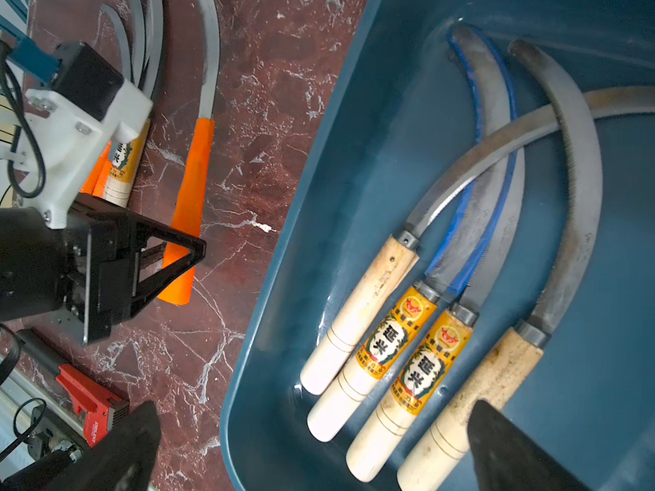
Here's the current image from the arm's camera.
distance from camera to the point at (5, 163)? Measure in inches. Leave out the unit.
Answer: 18.0
please estimate depth for the point at (513, 141)
Measure in inches. Leave out the unit.
Answer: 7.6
Depth ordering question: the point at (153, 200) in front of the point at (580, 298) relative to the camera?
Answer: no
From where the camera is, is the point at (378, 198) the more distant one compared to the point at (95, 338)?
Answer: yes
Estimate the distance that separates the point at (513, 141) and the point at (153, 200). Measure in inches. Leave out the unit.
Answer: 12.7
From the camera, how far is the point at (451, 11)? Measure in inches. Leave out the unit.
Answer: 7.8
